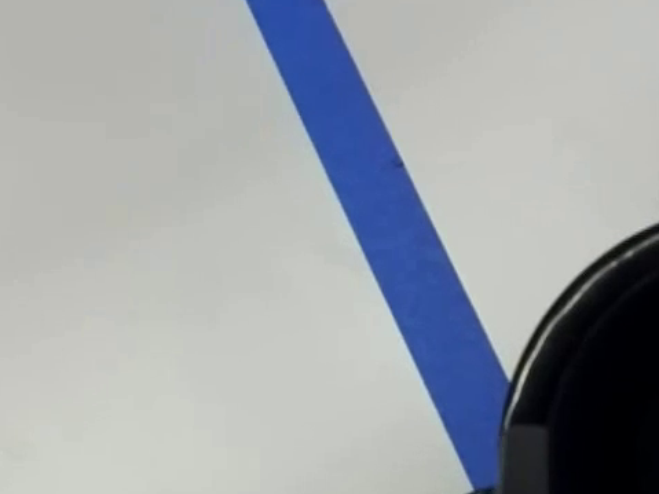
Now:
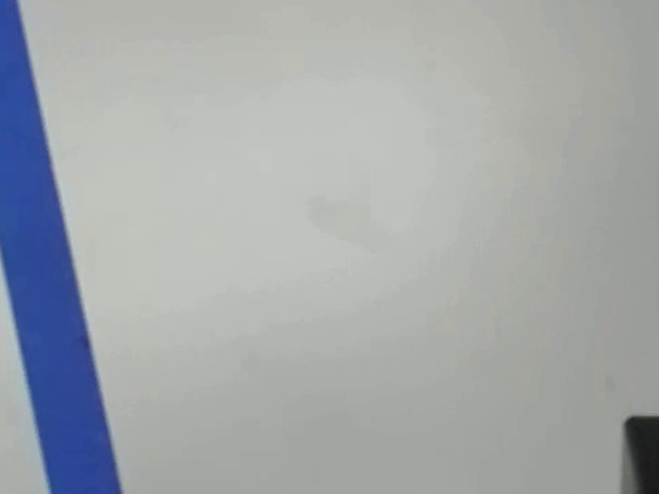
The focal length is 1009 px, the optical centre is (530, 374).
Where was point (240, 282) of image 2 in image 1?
[542, 59]
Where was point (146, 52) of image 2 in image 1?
out of view
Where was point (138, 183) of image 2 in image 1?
out of view
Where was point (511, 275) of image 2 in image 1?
out of view
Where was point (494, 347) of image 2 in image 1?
out of view
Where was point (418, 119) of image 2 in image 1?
out of view
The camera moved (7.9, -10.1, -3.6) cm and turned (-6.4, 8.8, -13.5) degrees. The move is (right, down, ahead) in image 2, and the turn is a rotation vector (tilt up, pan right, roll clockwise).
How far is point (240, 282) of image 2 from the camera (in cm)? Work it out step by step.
Same point in image 1: (542, 59)
Lens distortion: small
With the camera's turn undone = (542, 59) rotated by (6.4, -8.8, 13.5) degrees = (475, -77)
Parallax in y = -77 - 282 = -359 px
Pixels from centre = -77 - 374 = -451 px
Depth = (focal length · move down - pixels from centre · move ahead) / parallax = (1009 · (-10.1) - (-451) · (-3.6)) / (-359) = (-10190.9 - 1623.6) / (-359) = -11814.5 / (-359) = 32.9 cm
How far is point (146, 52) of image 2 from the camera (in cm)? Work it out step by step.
Same point in image 1: out of view, so can't triangulate
Depth by eye ≈ 33.5 cm
